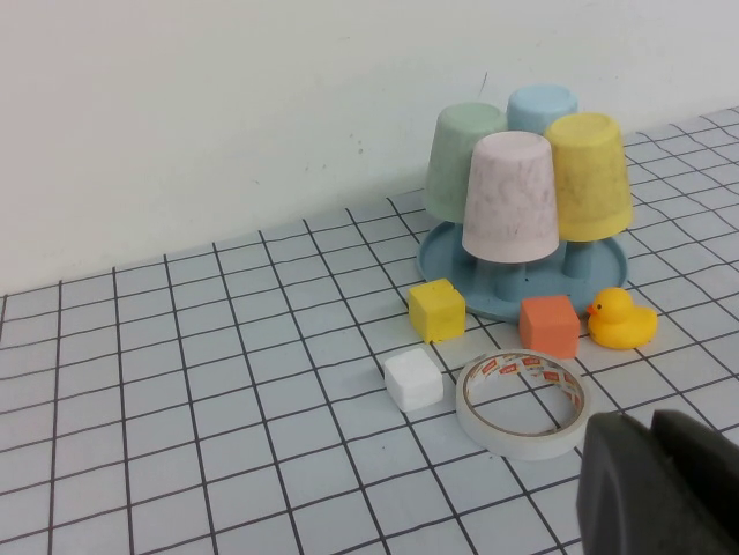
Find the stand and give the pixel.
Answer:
(462,260)

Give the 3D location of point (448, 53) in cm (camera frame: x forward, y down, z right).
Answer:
(68.6, -22.4, 7.5)

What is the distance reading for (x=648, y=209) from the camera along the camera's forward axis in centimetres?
71.2

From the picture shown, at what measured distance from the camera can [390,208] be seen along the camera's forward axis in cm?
72.4

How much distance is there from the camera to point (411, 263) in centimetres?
64.1

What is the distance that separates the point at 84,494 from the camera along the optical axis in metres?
0.45

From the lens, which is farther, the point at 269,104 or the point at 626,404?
the point at 269,104

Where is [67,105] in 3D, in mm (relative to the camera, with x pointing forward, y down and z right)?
(568, -143, -244)

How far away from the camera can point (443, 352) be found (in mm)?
542

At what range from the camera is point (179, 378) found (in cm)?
53.0

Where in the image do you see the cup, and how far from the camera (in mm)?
[589, 176], 529 mm

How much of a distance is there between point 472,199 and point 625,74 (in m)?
0.36

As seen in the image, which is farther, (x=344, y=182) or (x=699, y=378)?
(x=344, y=182)

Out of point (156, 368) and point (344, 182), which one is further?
point (344, 182)

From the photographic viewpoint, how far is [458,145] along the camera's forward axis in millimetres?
562

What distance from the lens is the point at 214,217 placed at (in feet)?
2.21

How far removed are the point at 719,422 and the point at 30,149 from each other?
1.834 ft

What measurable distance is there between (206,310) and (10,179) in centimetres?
19.0

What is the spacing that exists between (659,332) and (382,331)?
21.8 cm
